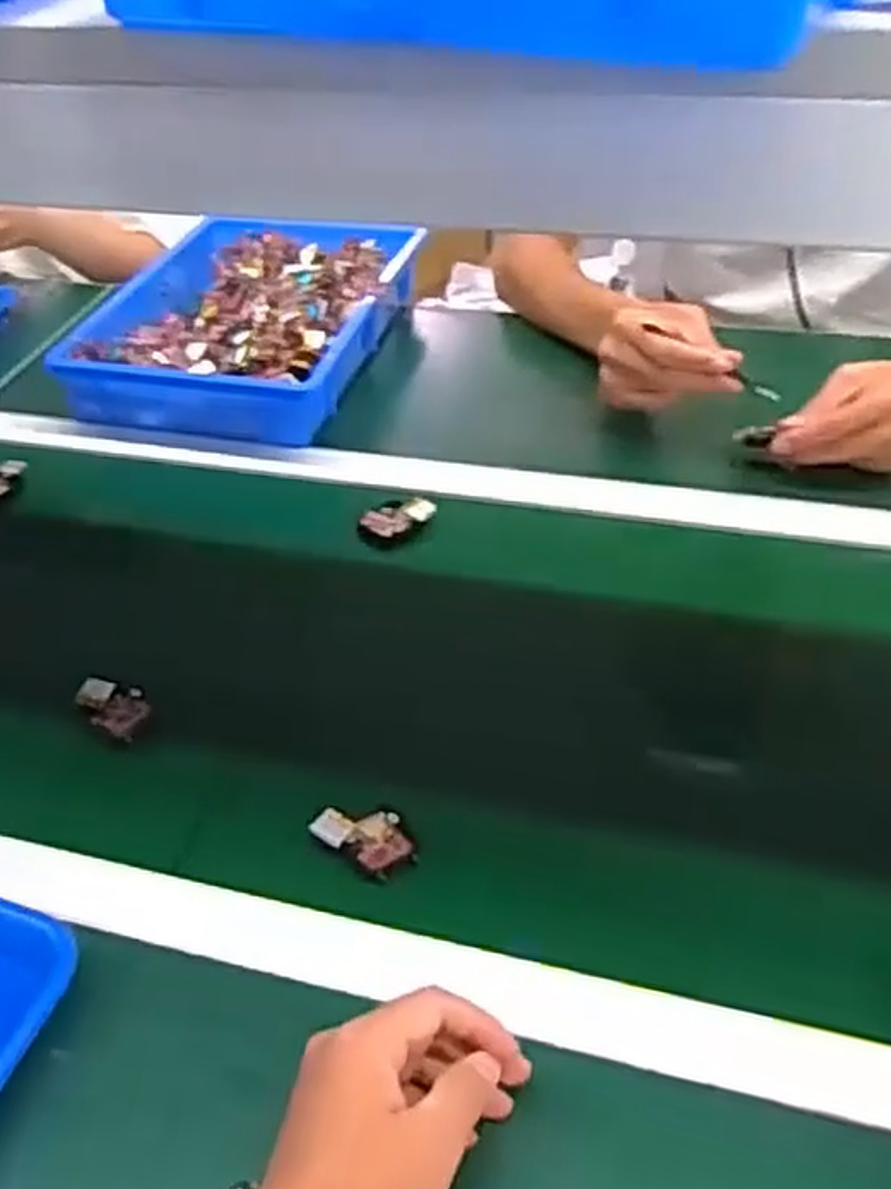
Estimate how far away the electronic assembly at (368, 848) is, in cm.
62.6
